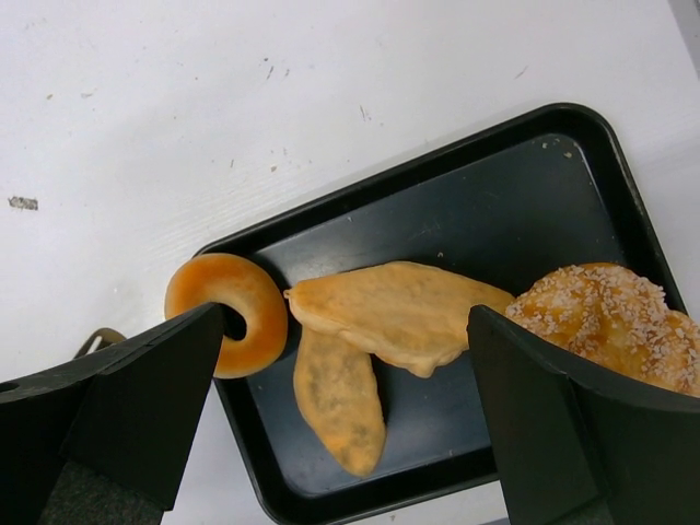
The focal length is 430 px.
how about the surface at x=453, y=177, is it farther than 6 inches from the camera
Yes
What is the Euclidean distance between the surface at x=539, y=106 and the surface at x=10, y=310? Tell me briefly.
The distance is about 19.3 inches.
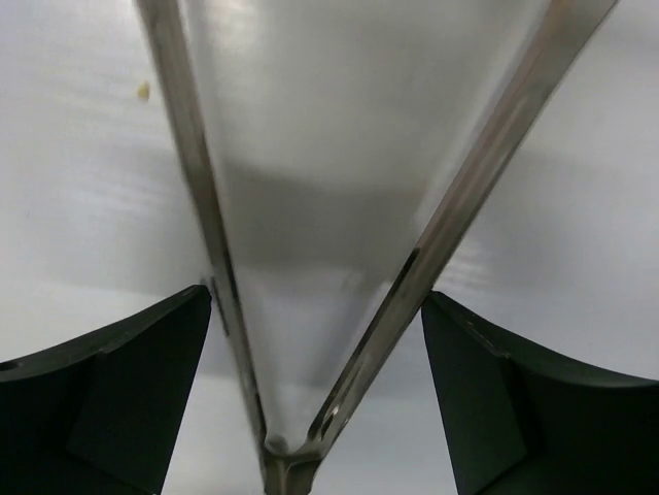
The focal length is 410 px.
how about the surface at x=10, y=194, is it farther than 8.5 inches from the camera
No
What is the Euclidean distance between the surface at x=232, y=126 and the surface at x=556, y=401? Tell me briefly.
The distance is about 4.2 inches.
